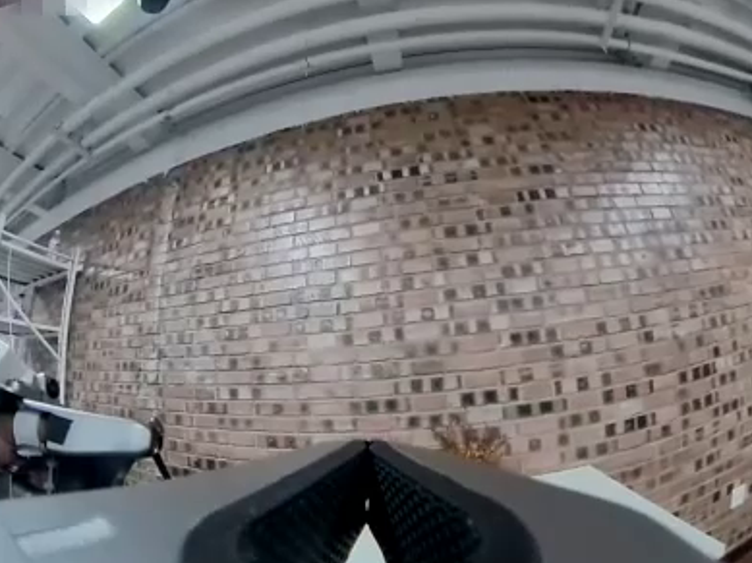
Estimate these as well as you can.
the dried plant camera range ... 0.744 metres
